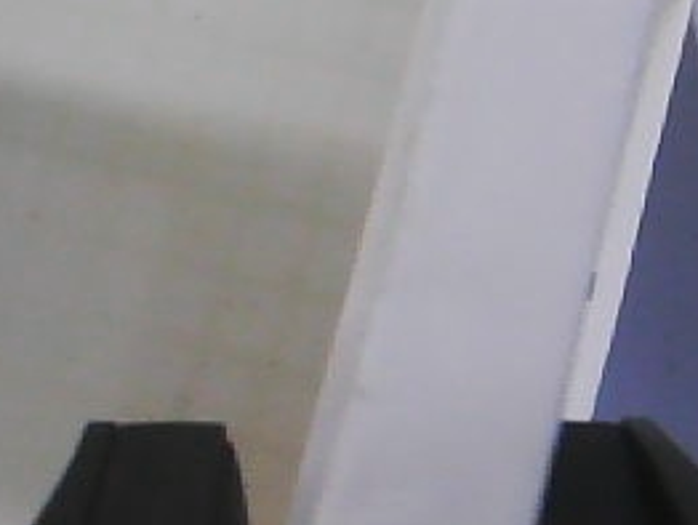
**Question:** How much further from the lens than the point at (x=595, y=438) is the point at (x=177, y=41) in inches?
**Answer:** about 9.0 inches

**Question:** What's the camera's distance to the point at (x=555, y=518) in inches?
**Answer:** about 3.9 inches

**Question:** Is the point at (x=259, y=89) at less than 9 inches from the camera?
**Answer:** nope

